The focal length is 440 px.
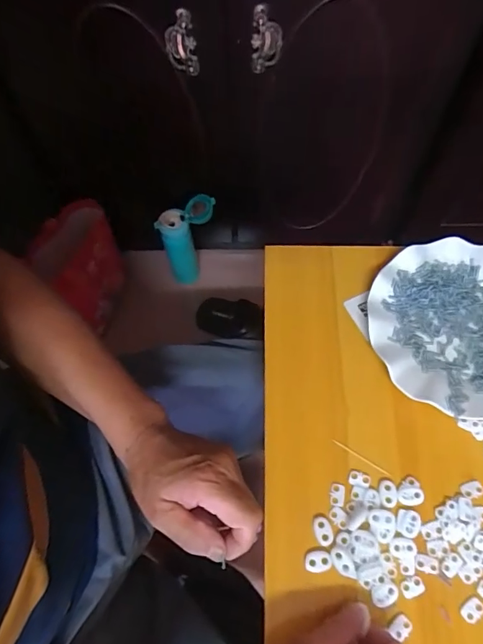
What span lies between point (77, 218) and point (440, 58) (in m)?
0.64

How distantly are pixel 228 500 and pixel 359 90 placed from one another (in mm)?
593

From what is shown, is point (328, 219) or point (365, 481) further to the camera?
point (328, 219)

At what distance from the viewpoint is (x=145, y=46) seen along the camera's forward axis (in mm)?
586

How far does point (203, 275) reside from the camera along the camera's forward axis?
1084 millimetres

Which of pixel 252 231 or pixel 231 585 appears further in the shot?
pixel 252 231

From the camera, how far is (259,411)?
510 mm

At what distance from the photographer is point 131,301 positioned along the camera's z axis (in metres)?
1.02

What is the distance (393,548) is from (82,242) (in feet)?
2.35

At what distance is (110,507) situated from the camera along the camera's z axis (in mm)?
468

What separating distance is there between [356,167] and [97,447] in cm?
64.9

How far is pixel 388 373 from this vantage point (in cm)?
41.9

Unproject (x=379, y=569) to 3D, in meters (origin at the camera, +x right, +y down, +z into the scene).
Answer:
(0.112, 0.201, 0.364)

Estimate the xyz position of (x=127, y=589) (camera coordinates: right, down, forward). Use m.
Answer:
(-0.124, 0.289, 0.476)

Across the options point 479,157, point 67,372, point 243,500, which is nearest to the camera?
point 243,500

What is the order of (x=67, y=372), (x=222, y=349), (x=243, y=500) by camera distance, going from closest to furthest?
(x=243, y=500), (x=67, y=372), (x=222, y=349)

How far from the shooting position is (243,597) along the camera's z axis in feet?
1.88

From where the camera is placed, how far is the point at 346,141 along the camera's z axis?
749 millimetres

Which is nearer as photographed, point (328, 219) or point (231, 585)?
point (231, 585)

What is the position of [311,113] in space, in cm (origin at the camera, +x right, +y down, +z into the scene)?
(10.8, -32.2, 69.2)

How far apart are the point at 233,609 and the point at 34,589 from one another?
302mm

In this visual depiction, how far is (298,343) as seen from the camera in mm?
471

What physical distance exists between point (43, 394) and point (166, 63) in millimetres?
470
